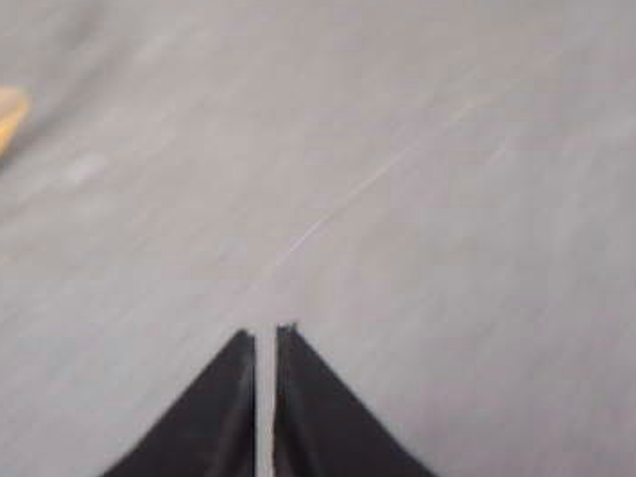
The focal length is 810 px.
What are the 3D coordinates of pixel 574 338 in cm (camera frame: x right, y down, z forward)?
(12.6, 4.8, 41.8)

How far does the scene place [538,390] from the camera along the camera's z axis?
1.294 feet

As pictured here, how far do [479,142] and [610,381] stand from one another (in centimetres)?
16.4

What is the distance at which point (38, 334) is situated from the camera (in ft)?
1.203

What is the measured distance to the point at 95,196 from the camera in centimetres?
42.4

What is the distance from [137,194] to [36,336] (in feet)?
0.321

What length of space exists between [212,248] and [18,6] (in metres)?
0.239

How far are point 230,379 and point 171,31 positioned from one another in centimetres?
45.8

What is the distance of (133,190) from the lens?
431 millimetres

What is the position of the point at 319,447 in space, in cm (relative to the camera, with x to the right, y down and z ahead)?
(0.0, 2.2, 8.8)

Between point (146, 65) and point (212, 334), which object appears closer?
point (212, 334)

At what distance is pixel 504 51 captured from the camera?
57.0 centimetres

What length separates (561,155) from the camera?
1.662 ft

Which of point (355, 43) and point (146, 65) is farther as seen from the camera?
point (355, 43)

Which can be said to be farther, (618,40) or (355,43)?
(618,40)

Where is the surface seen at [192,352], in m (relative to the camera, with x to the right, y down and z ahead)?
(-0.058, 0.052, 0.375)

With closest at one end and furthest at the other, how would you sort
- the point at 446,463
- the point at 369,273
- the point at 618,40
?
1. the point at 446,463
2. the point at 369,273
3. the point at 618,40

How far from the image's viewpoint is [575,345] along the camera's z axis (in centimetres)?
41.5

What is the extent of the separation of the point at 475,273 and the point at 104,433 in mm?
204

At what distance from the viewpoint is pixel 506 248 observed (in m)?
0.448

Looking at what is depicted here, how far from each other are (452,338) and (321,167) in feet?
0.408

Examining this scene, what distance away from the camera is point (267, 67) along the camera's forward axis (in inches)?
20.38

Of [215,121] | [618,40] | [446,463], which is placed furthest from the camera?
[618,40]
